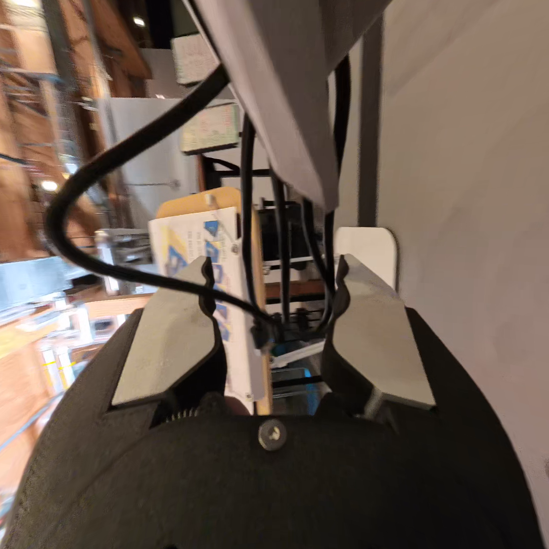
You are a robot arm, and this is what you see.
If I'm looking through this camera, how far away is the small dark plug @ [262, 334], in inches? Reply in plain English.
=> The estimated depth of the small dark plug @ [262, 334] from the camera is 5.6 inches.
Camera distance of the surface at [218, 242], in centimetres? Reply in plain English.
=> Looking through the camera, the surface at [218, 242] is about 29.8 centimetres away.
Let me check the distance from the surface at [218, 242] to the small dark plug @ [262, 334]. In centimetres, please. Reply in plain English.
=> The surface at [218, 242] and the small dark plug @ [262, 334] are 18.7 centimetres apart.
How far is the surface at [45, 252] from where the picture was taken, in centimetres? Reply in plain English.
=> In camera coordinates, the surface at [45, 252] has a depth of 249.3 centimetres.
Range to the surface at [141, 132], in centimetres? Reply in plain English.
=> The distance from the camera to the surface at [141, 132] is 5.9 centimetres.
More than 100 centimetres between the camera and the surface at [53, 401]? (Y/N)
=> Y
